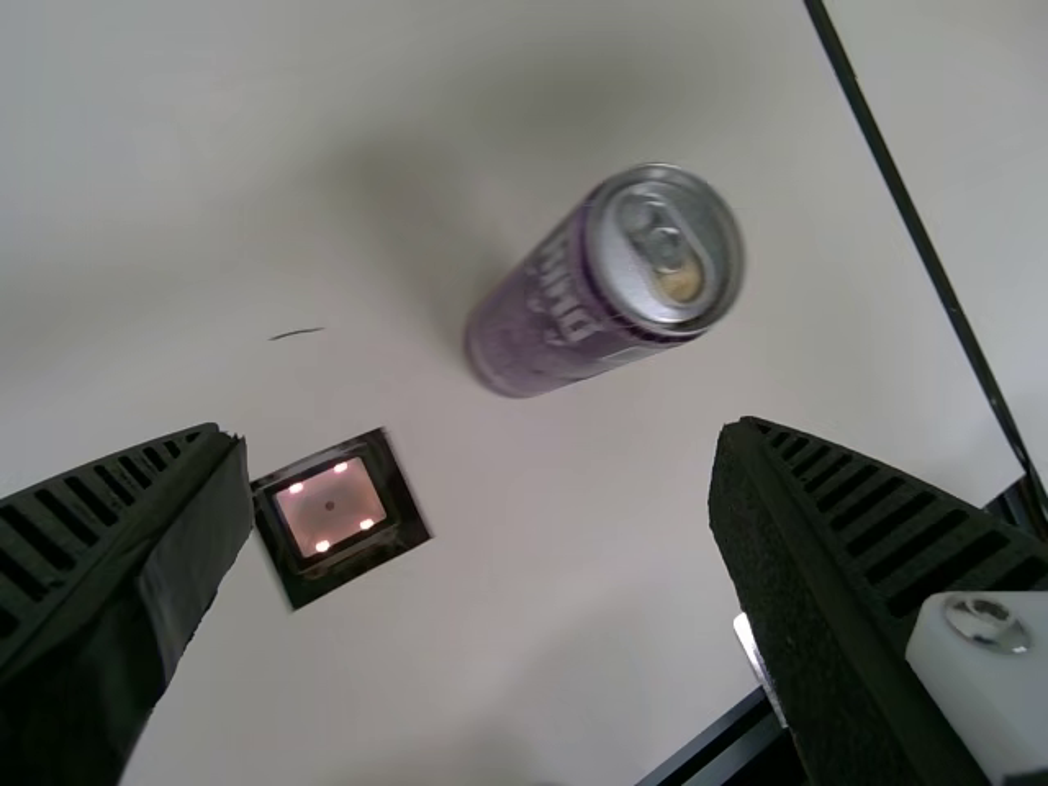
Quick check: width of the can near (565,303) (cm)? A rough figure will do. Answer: 6 centimetres
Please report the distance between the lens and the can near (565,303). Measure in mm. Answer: 216 millimetres
